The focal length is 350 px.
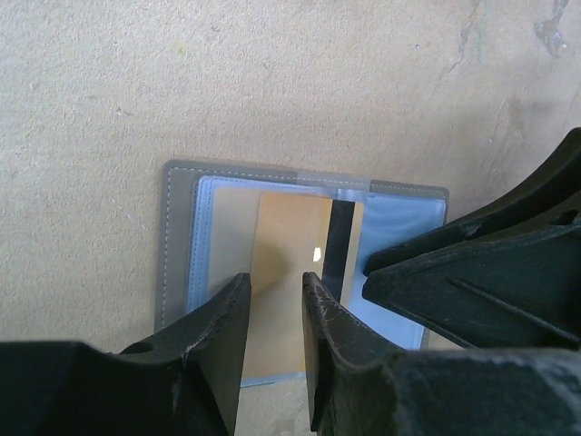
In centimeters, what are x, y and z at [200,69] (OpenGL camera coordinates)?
(-3.8, 6.1, -14.2)

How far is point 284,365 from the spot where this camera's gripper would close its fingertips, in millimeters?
56

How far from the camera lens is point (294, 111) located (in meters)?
0.162

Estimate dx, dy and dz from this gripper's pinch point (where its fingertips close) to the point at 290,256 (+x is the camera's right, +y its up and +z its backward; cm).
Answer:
(0.6, 0.8, -1.8)

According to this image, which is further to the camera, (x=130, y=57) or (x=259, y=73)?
(x=259, y=73)

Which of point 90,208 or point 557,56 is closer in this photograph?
point 90,208

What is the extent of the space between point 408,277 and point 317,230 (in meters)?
0.046

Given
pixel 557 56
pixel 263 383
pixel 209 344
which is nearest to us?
pixel 209 344

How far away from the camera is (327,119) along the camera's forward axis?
0.170 metres

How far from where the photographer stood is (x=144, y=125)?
0.446 feet

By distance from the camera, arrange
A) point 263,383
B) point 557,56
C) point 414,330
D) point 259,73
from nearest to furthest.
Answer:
1. point 259,73
2. point 263,383
3. point 414,330
4. point 557,56

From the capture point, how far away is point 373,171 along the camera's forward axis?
7.33 inches

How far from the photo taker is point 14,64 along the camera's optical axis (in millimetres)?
116

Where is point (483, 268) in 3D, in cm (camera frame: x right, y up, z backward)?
(7.5, -1.9, -14.0)

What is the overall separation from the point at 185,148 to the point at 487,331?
5.69 inches

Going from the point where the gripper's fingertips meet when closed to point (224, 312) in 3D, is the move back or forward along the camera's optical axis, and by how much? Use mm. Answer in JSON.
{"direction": "back", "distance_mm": 51}

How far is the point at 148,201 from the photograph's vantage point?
140 mm

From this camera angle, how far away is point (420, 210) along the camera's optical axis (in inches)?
7.71

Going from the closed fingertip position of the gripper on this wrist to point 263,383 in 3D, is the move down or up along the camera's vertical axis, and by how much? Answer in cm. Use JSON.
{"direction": "down", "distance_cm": 5.6}

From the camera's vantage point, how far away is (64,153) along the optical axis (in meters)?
0.126

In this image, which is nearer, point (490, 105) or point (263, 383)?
point (263, 383)

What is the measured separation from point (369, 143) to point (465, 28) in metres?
0.093

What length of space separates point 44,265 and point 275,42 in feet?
0.422

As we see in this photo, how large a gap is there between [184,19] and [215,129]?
0.141 ft

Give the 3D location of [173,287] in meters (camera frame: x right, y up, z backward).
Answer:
(-0.051, -0.028, -0.148)

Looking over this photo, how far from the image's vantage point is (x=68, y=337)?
0.135 metres
